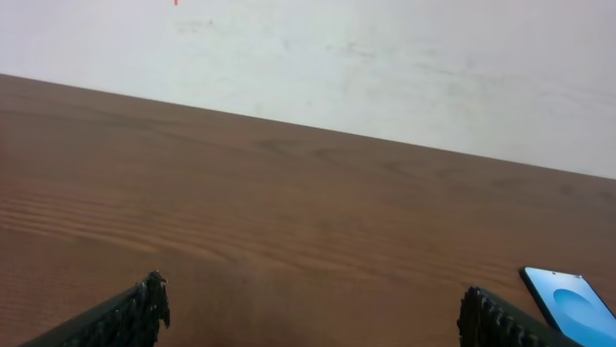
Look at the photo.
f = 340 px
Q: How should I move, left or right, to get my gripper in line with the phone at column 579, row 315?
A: right
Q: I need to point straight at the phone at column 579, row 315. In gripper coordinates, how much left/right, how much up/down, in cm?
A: right by 26.3 / down by 18.7
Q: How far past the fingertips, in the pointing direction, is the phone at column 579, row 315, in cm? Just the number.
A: 16.7
